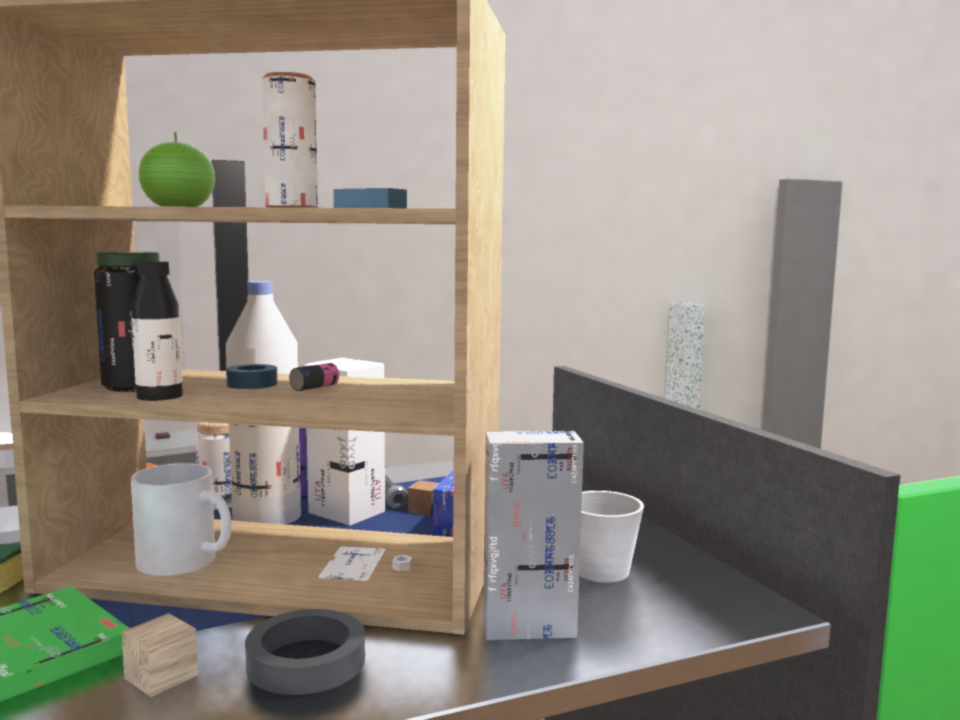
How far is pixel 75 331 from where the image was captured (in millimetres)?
875

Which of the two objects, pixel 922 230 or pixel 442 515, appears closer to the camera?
pixel 442 515

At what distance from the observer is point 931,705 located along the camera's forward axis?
1525mm

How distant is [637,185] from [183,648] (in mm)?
3507

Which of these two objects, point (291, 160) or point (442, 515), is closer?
point (291, 160)

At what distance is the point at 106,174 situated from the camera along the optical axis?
91.8 cm

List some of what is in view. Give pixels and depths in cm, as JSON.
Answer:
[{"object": "nut", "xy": [402, 563], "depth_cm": 86.4}, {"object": "card", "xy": [352, 563], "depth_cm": 88.3}]

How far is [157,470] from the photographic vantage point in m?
0.901

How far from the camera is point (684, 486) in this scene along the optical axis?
3.515 feet

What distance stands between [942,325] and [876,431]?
1.840ft

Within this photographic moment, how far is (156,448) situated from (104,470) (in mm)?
949

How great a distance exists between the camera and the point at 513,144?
3.965 m

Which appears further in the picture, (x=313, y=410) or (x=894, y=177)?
(x=894, y=177)

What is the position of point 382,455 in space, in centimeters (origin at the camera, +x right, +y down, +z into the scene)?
(-13.0, 12.8, 106.6)

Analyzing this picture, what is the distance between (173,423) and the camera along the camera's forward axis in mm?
4696

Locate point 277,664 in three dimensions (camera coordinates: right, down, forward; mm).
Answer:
(-167, 251, 657)

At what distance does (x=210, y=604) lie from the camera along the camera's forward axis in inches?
31.31

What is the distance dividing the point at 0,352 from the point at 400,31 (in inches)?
198.20
